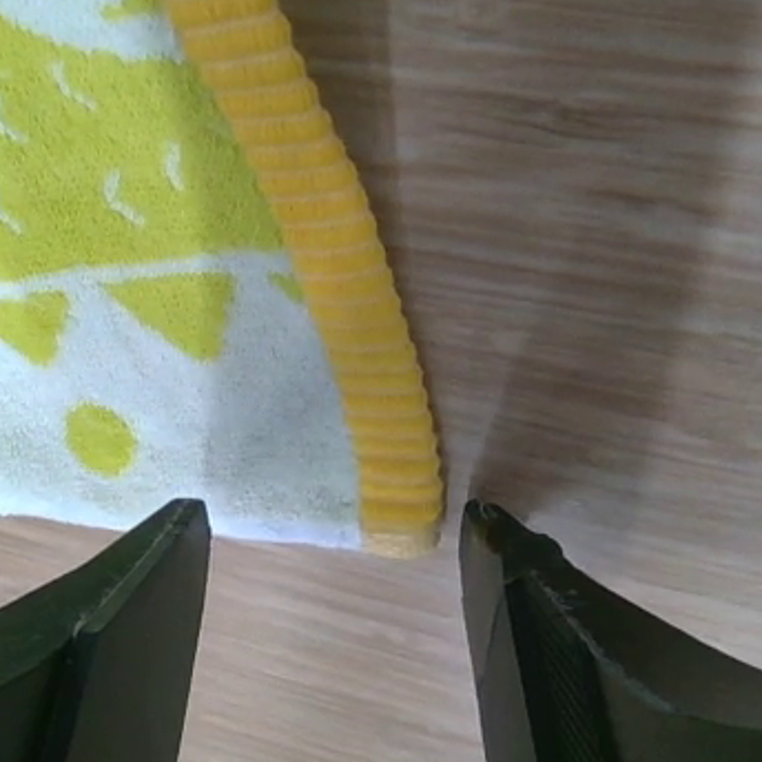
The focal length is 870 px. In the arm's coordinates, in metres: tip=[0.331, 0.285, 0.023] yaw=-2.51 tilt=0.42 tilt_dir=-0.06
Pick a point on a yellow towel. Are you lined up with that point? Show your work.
Yellow towel: pixel (5, 235)
Where the gripper would land: (338, 502)
Error right in the image ~ -0.057 m
Error up in the image ~ 0.042 m
Image right, in the arm's axes = (cos(yaw), sin(yaw)) = (cos(-2.51), sin(-2.51)) = (-0.807, -0.590)
Image up, in the arm's axes = (-sin(yaw), cos(yaw)) = (0.590, -0.807)
Move = error right * image right + error up * image up = -0.057 * (-0.807, -0.590) + 0.042 * (0.590, -0.807) = (0.071, 0.000) m
New position = tip + move = (0.331, 0.285) + (0.071, 0.000) = (0.402, 0.285) m
Distance to move = sqrt(0.071**2 + 0.000**2) = 0.071 m
Lined up (within 0.02 m)? 0.071 >= 0.02, so no
